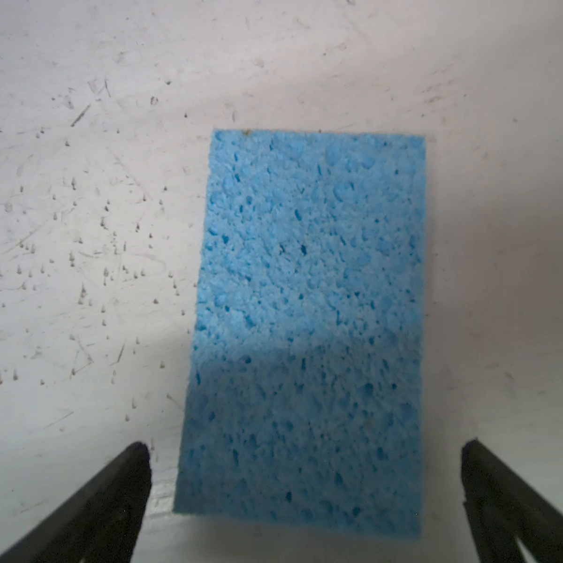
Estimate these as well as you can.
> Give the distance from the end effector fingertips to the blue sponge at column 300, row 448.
0.3 cm
